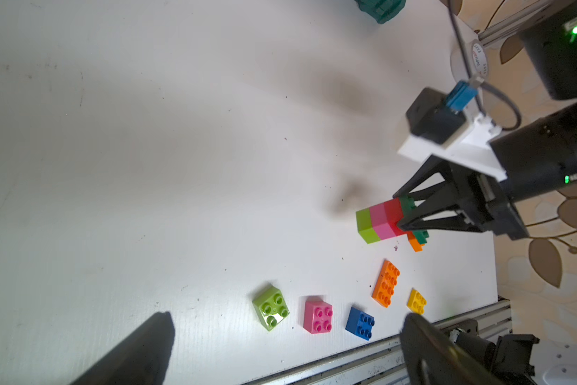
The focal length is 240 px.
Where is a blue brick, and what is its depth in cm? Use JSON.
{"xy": [359, 321], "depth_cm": 33.5}
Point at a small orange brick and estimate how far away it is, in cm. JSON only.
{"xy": [390, 273], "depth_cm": 39.0}
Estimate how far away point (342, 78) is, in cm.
38.7
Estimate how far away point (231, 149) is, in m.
0.283
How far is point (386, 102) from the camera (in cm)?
43.9
